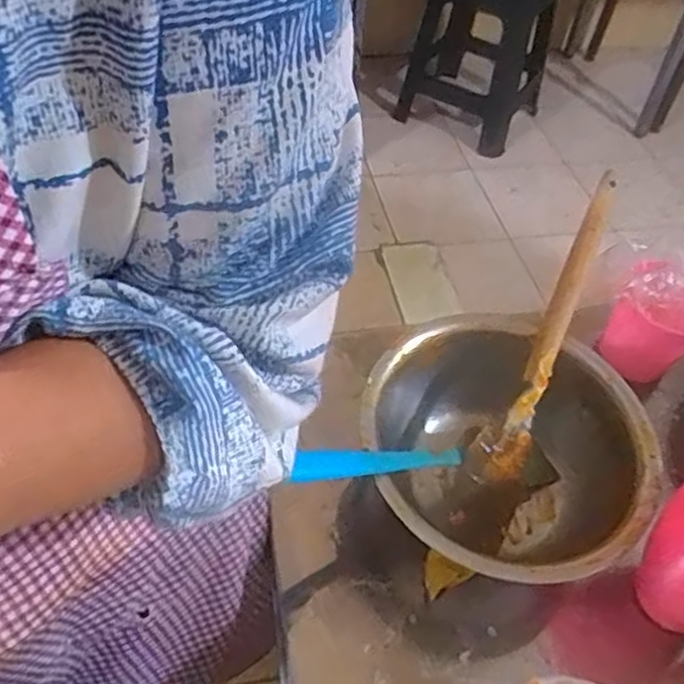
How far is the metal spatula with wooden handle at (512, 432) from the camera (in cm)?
50.0
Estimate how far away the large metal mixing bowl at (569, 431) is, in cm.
47.8
